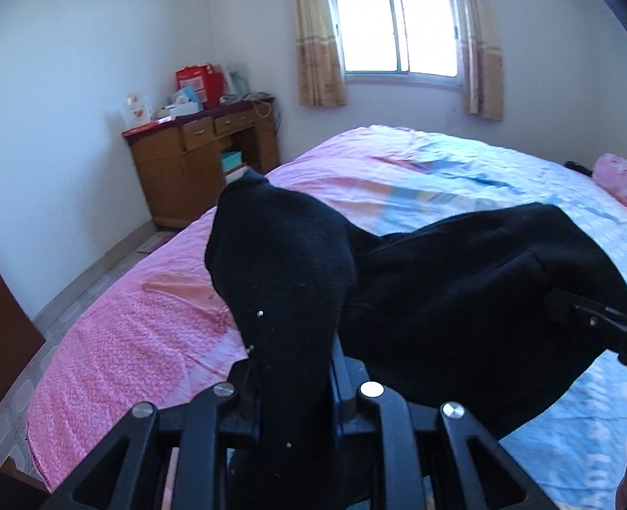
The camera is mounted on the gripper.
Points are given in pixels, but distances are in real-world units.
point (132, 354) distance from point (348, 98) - 2.2 m
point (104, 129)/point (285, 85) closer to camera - point (104, 129)
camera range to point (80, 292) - 1.3 m
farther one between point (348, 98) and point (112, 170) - point (348, 98)
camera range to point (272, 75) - 2.0 m
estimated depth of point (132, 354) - 0.2 m
